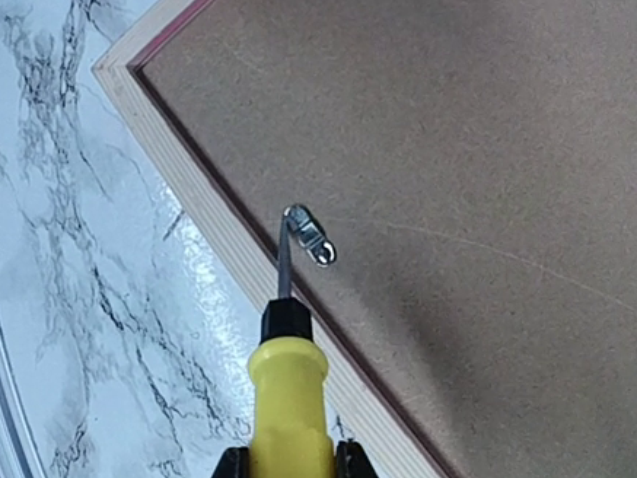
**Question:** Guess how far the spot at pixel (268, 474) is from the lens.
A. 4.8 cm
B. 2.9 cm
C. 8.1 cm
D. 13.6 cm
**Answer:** C

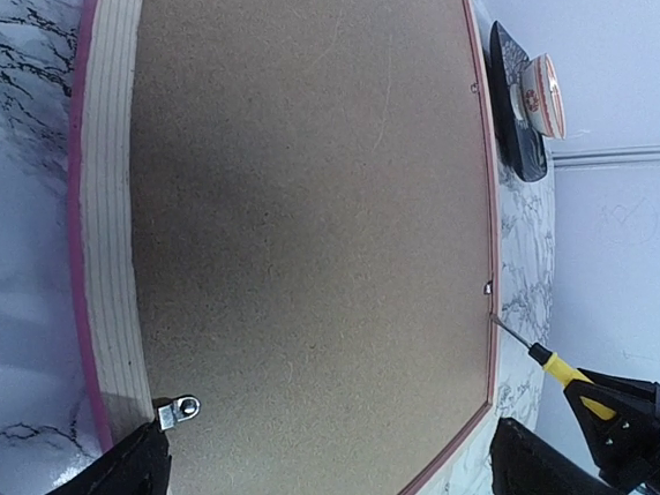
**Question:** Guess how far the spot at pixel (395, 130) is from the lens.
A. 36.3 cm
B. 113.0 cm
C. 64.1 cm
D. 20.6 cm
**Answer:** D

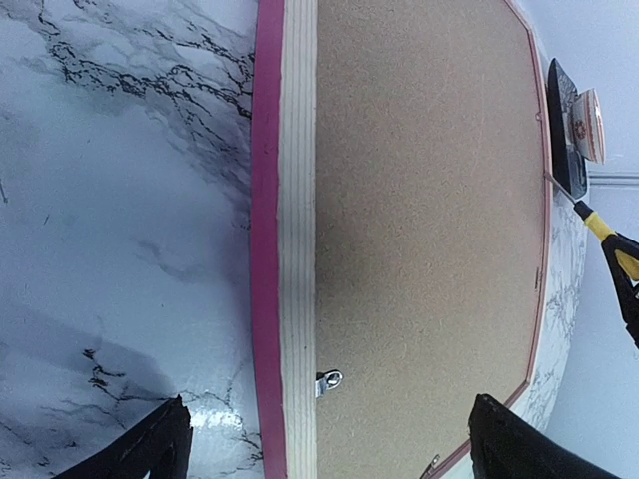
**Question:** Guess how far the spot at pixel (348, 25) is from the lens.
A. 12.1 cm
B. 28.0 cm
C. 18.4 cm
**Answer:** A

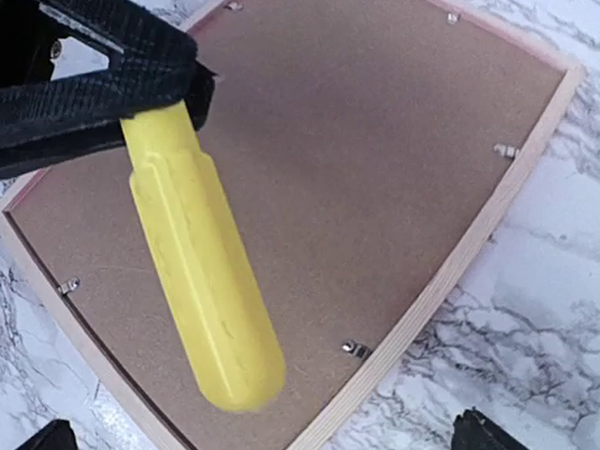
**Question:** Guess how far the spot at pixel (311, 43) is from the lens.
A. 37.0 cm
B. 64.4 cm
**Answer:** A

